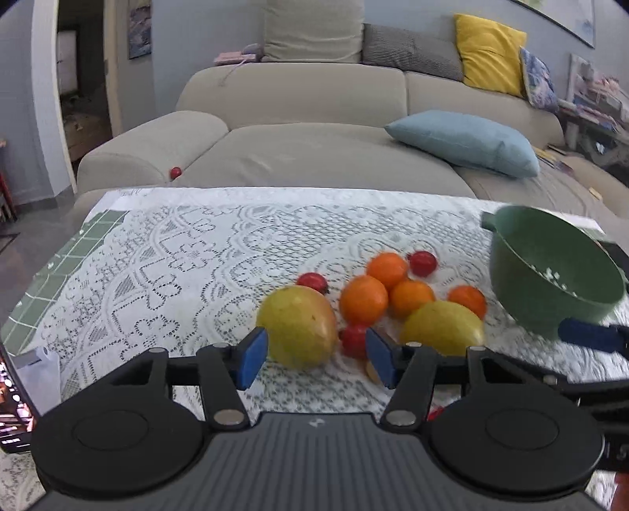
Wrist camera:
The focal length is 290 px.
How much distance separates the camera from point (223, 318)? 271 millimeters
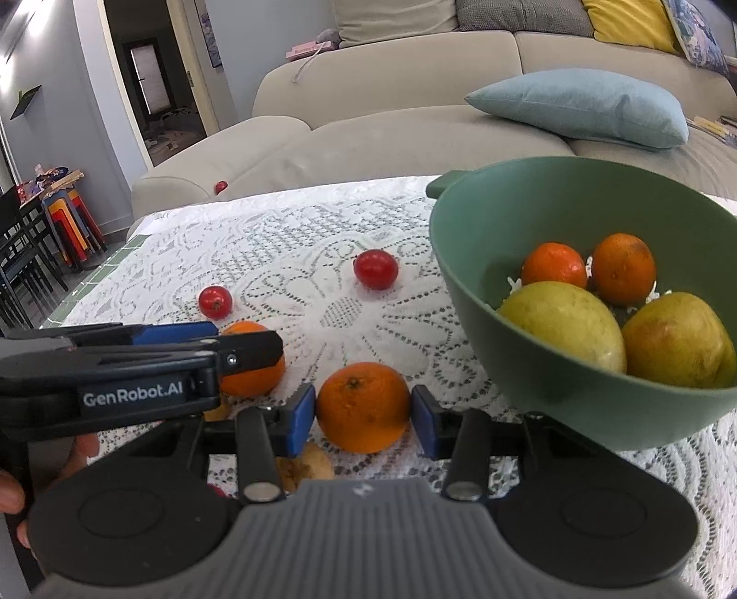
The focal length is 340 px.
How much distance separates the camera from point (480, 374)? 181 millimeters
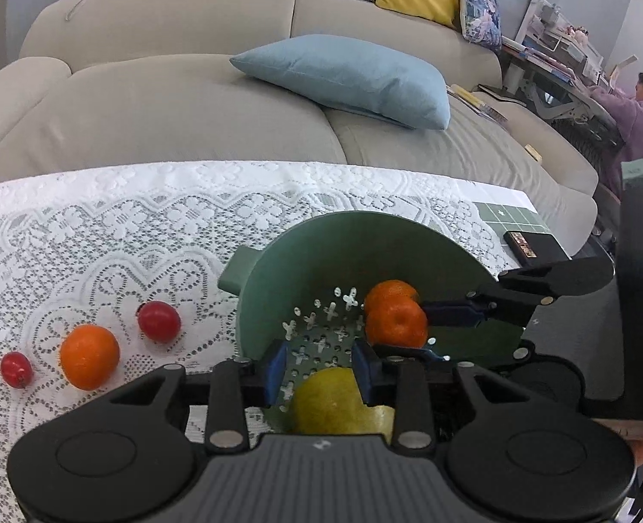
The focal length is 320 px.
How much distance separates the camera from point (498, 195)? 531 millimeters
